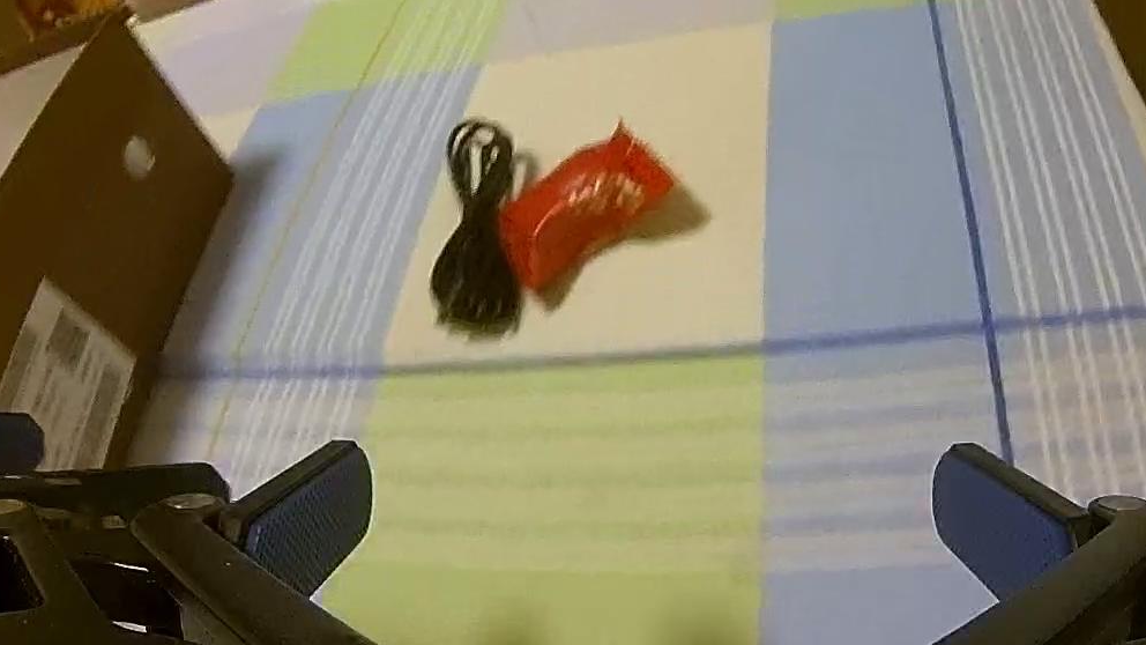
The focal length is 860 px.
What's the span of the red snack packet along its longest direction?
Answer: 6.7 cm
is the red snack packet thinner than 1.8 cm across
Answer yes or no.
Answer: no
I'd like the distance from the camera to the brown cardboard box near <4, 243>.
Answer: 26.4 cm
